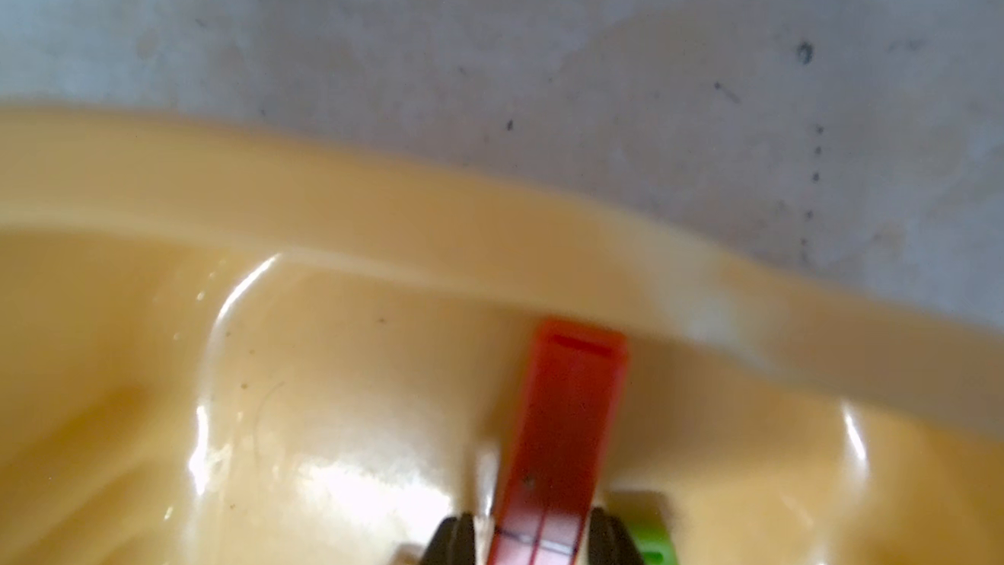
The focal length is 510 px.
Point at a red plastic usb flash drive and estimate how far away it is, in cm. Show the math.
Pixel: (578, 355)
Edge pixels: (511, 461), (597, 481)
Size in the image = √((597 − 511)² + (481 − 461)²) = 88 px
Physical size ≈ 1.7 cm
Depth = focal length × physical size ÷ size in the image = 510 × 1.7 ÷ 88 = 9.9 cm
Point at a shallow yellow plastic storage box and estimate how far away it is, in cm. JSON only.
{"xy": [151, 464], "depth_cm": 9.6}
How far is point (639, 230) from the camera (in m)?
0.093
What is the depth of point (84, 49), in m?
0.084
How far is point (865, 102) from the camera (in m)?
0.093
